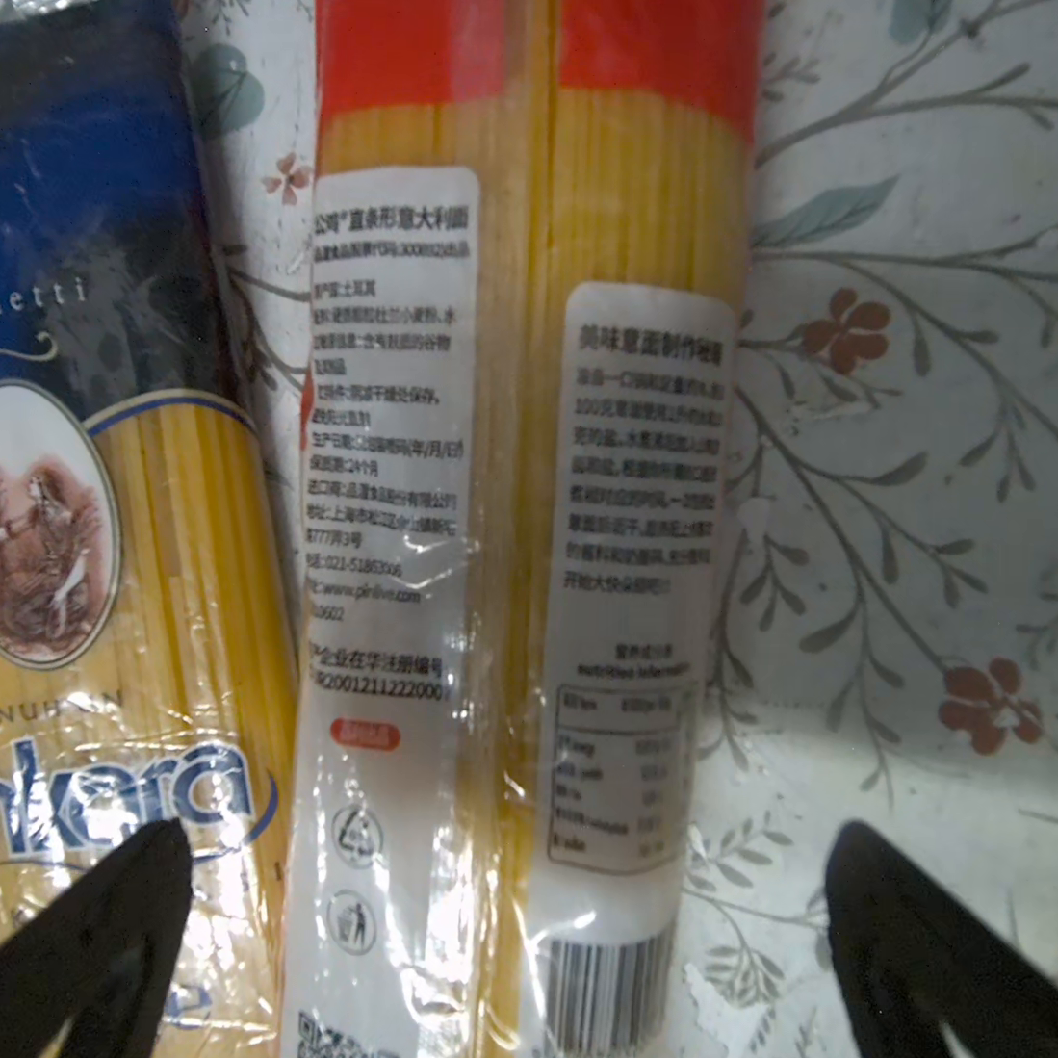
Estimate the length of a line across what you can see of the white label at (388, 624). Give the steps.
True size ≈ 3.0 cm
Edge pixels: (308, 621), (463, 627)
Size in pixels = √((463 − 308)² + (627 − 621)²) = 155 px
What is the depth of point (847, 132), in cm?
12.8
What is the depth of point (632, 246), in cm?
10.7
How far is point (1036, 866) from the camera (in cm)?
13.0
